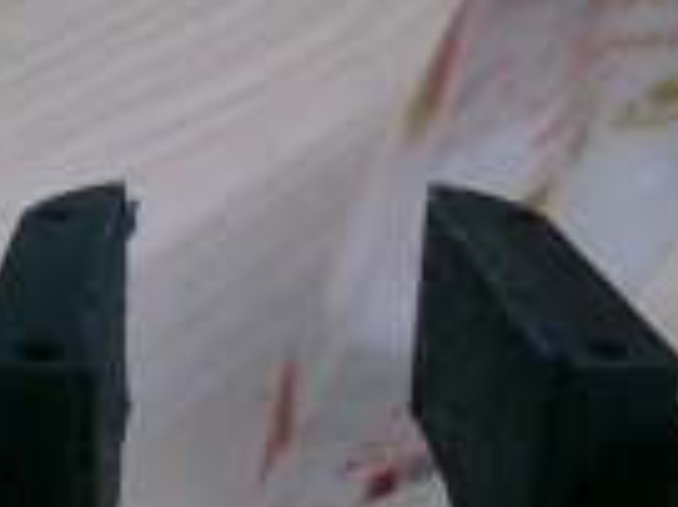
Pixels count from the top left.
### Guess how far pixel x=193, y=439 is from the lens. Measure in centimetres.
roughly 24.6 cm

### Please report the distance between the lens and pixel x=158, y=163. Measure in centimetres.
roughly 29.0 cm

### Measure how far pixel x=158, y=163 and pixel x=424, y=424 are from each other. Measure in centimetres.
roughly 18.8 cm

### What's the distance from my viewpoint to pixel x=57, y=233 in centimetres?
roughly 10.0 cm

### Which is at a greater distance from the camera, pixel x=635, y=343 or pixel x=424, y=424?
pixel x=424, y=424

